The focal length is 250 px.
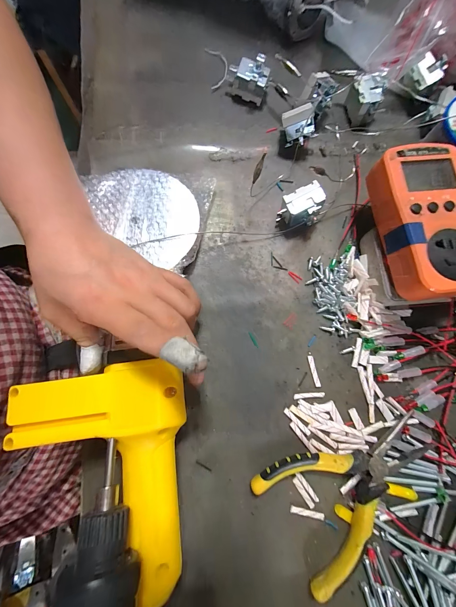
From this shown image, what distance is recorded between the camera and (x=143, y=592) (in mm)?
153

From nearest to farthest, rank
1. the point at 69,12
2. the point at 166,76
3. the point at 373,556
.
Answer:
the point at 373,556
the point at 166,76
the point at 69,12

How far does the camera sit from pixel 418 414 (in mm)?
222

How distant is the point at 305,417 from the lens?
0.222 meters

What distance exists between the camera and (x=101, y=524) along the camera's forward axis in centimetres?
14.2

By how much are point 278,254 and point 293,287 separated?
3.7 centimetres

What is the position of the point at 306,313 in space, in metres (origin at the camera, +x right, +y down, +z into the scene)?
(0.077, 0.010, 0.244)

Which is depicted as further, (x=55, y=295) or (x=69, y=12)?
(x=69, y=12)

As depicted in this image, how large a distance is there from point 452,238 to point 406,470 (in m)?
0.199

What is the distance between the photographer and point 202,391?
0.226 m

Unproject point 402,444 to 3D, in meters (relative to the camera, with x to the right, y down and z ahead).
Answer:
(0.154, 0.124, 0.220)

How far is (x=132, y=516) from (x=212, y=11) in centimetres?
52.9

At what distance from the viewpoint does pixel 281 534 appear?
0.206 meters

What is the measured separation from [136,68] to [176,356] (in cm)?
35.6

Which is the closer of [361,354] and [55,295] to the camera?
[55,295]

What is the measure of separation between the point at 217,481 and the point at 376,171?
30.2 cm

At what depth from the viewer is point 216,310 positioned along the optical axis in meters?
0.239

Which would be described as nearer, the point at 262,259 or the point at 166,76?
the point at 262,259

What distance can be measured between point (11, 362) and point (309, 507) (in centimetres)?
27.8

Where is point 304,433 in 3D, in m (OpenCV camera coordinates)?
(0.067, 0.115, 0.219)

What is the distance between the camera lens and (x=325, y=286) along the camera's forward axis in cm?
24.5

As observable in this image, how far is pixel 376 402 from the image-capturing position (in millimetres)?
228

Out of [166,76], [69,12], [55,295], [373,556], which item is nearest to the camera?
[55,295]
